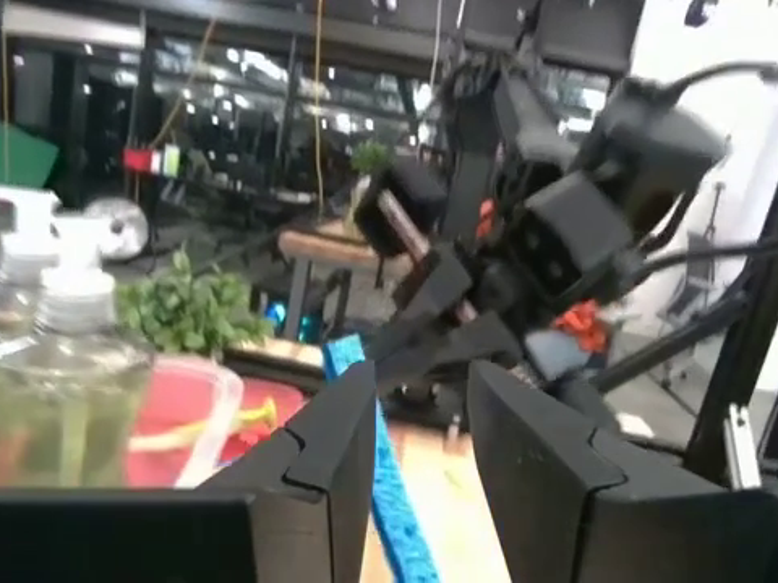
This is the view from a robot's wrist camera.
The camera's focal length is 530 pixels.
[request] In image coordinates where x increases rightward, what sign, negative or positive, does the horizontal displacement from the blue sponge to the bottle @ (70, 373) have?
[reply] negative
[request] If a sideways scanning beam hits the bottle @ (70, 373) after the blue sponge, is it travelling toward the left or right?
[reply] left
